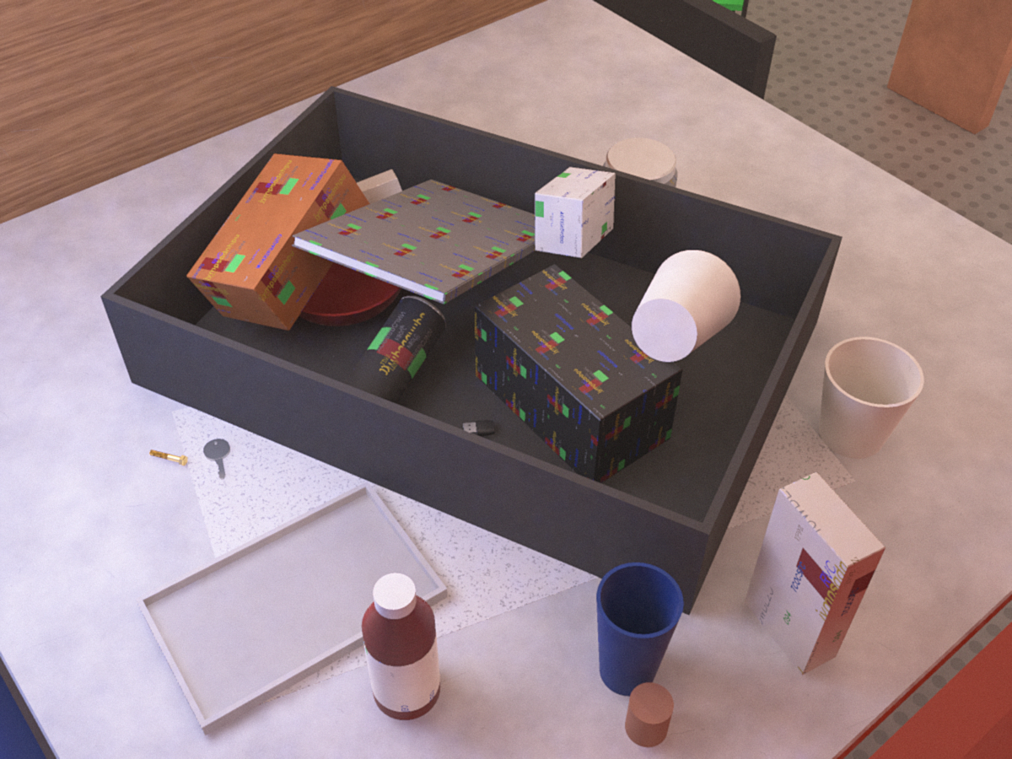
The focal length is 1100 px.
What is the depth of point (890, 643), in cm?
92.2
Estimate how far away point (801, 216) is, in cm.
130.6
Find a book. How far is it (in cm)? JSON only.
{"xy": [426, 239], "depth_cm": 107.4}
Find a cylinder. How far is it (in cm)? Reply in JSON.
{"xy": [648, 714], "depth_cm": 83.4}
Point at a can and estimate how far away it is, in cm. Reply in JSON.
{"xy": [398, 349], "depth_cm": 105.7}
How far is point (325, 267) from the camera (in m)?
1.099
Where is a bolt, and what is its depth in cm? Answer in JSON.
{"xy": [169, 457], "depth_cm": 104.3}
